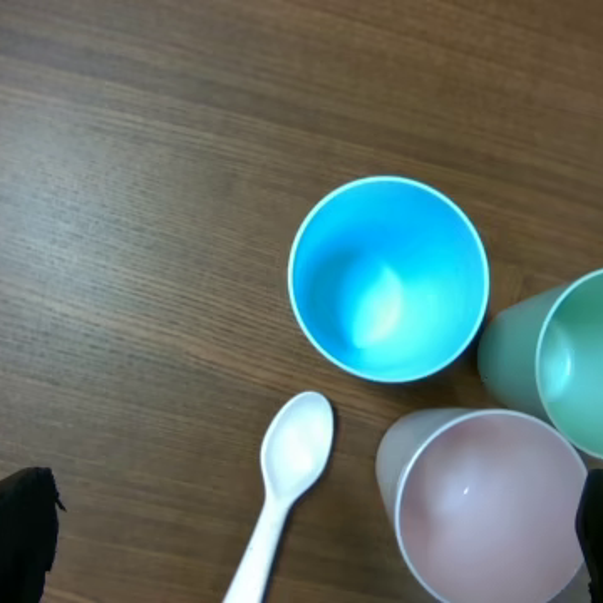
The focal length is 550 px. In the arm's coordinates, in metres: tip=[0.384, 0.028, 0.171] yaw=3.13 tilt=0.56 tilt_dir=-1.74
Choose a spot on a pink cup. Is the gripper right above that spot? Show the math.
Pink cup: at (481, 471)
Spot straight below the gripper: (282, 405)
Error right in the image ≈ 0.092 m
Error up in the image ≈ -0.029 m
Image right, in the arm's axes = (cos(yaw), sin(yaw)) = (cos(3.13), sin(3.13)) = (-1.000, 0.012)
Image up, in the arm's axes = (-sin(yaw), cos(yaw)) = (-0.012, -1.000)
Move = error right × image right + error up × image up = 0.092 × (-1.000, 0.012) + (-0.029) × (-0.012, -1.000) = (-0.092, 0.030) m
New position = tip + move = (0.384, 0.028) + (-0.092, 0.030) = (0.292, 0.058) m
Distance to move = √((-0.092)² + 0.030²) = 0.097 m
Lined up (within 0.02 m)? 0.097 ≥ 0.02, so no
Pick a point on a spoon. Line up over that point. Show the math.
Spoon: at (295, 449)
Spot straight below the gripper: (282, 405)
Error right in the image ≈ 0.006 m
Error up in the image ≈ -0.022 m
Image right, in the arm's axes = (cos(yaw), sin(yaw)) = (cos(3.13), sin(3.13)) = (-1.000, 0.012)
Image up, in the arm's axes = (-sin(yaw), cos(yaw)) = (-0.012, -1.000)
Move = error right × image right + error up × image up = 0.006 × (-1.000, 0.012) + (-0.022) × (-0.012, -1.000) = (-0.006, 0.022) m
New position = tip + move = (0.384, 0.028) + (-0.006, 0.022) = (0.378, 0.050) m
Distance to move = √((-0.006)² + 0.022²) = 0.023 m
Already lined up (within 0.02 m)? 0.023 ≥ 0.02, so no
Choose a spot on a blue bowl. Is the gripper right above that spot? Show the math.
Blue bowl: at (389, 260)
Spot straight below the gripper: (282, 405)
Error right in the image ≈ 0.052 m
Error up in the image ≈ 0.074 m
Image right, in the arm's axes = (cos(yaw), sin(yaw)) = (cos(3.13), sin(3.13)) = (-1.000, 0.012)
Image up, in the arm's axes = (-sin(yaw), cos(yaw)) = (-0.012, -1.000)
Move = error right × image right + error up × image up = 0.052 × (-1.000, 0.012) + 0.074 × (-0.012, -1.000) = (-0.053, -0.073) m
New position = tip + move = (0.384, 0.028) + (-0.053, -0.073) = (0.331, -0.045) m
Distance to move = √((-0.053)² + (-0.073)²) = 0.090 m
Lined up (within 0.02 m)? 0.090 ≥ 0.02, so no
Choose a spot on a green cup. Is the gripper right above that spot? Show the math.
Green cup: at (600, 350)
Spot straight below the gripper: (282, 405)
Error right in the image ≈ 0.159 m
Error up in the image ≈ 0.029 m
Image right, in the arm's axes = (cos(yaw), sin(yaw)) = (cos(3.13), sin(3.13)) = (-1.000, 0.012)
Image up, in the arm's axes = (-sin(yaw), cos(yaw)) = (-0.012, -1.000)
Move = error right × image right + error up × image up = 0.159 × (-1.000, 0.012) + 0.029 × (-0.012, -1.000) = (-0.159, -0.027) m
New position = tip + move = (0.384, 0.028) + (-0.159, -0.027) = (0.225, 0.001) m
Distance to move = √((-0.159)² + (-0.027)²) = 0.161 m
Lined up (within 0.02 m)? 0.161 ≥ 0.02, so no
